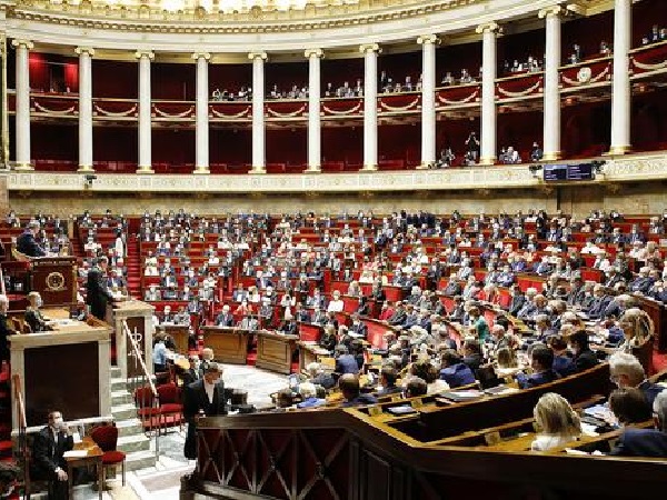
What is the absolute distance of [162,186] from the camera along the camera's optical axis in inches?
1164

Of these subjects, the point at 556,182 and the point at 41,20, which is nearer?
the point at 556,182

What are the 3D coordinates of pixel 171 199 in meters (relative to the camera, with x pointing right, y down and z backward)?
(-7.47, -2.34, -30.07)

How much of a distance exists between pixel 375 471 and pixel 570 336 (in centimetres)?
358

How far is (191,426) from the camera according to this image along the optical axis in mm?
9452

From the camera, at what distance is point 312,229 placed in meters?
25.4

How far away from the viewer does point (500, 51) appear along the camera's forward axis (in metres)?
29.7

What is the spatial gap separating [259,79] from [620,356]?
1083 inches

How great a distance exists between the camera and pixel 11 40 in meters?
26.8

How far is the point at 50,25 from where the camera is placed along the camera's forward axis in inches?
1093

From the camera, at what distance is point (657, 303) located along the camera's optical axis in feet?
34.3

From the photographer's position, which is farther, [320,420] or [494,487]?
[320,420]

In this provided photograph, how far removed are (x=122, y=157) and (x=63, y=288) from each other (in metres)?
20.9

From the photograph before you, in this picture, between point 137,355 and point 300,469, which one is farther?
point 137,355

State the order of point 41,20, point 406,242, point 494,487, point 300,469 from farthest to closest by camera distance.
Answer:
point 41,20
point 406,242
point 300,469
point 494,487

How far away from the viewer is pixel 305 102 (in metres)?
30.5

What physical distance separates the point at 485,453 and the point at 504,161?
915 inches

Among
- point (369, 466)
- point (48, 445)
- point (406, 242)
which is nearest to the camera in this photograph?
point (369, 466)

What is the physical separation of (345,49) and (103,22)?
10.8 metres

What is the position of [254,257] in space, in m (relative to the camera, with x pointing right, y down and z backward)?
(-2.73, 0.25, -22.44)

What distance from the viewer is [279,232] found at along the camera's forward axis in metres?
24.8

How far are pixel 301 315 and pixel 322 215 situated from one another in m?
12.5

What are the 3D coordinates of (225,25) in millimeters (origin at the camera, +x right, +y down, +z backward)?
(-4992, -10358, -30090)
